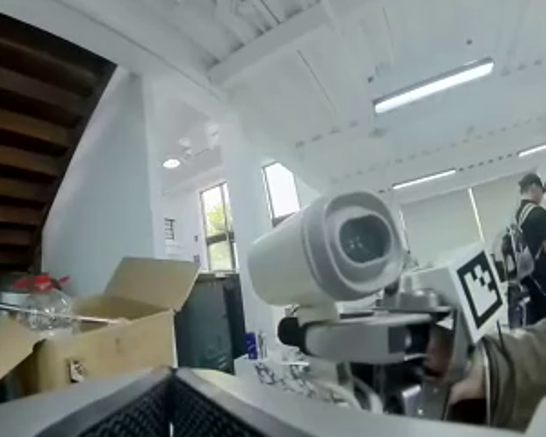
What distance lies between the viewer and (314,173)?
15.575 ft

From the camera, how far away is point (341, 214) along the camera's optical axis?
7.56 inches

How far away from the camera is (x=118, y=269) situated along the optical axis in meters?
1.371

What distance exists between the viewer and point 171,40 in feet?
5.499

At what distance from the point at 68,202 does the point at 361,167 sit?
4.727m

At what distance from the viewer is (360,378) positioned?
22.5 centimetres

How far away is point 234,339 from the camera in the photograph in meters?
1.945

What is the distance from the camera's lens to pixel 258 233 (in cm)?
210.5

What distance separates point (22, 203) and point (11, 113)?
2.885 ft

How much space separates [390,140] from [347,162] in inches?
30.66

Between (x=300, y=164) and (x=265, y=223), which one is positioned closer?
(x=265, y=223)

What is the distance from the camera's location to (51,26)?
3.294 feet

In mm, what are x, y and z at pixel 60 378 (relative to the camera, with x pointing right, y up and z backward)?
(-622, -513, -591)

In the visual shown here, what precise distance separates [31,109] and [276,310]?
2.337m

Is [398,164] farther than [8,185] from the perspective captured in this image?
Yes

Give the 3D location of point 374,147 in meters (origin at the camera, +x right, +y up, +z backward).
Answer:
(1.606, 1.086, -4.443)

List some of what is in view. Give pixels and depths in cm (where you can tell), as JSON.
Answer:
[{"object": "hair dryer", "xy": [327, 249]}, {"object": "cardboard box", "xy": [77, 341], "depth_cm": 65.0}]
